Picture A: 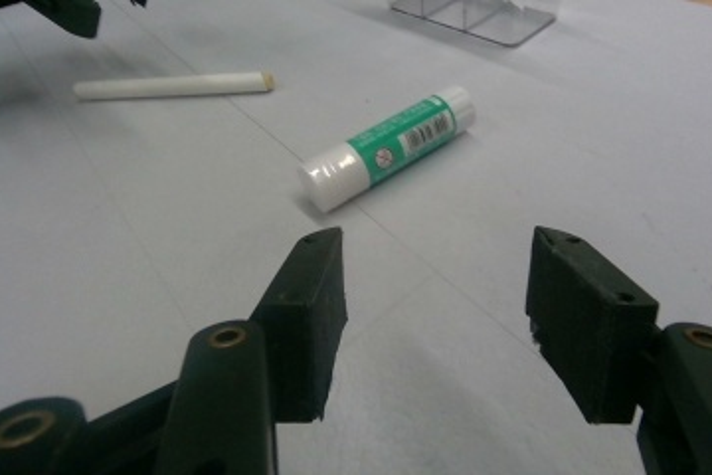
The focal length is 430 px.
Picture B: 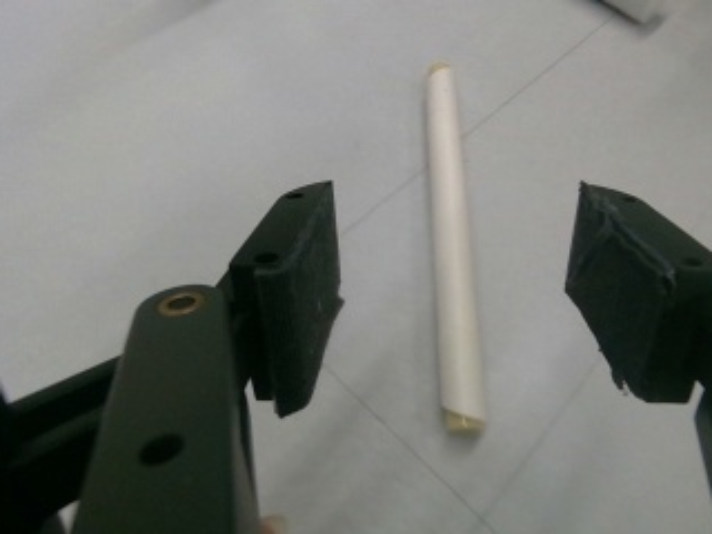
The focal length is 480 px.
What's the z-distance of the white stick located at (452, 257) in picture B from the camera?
roughly 16.3 centimetres
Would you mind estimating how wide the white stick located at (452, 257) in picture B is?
roughly 1.2 centimetres
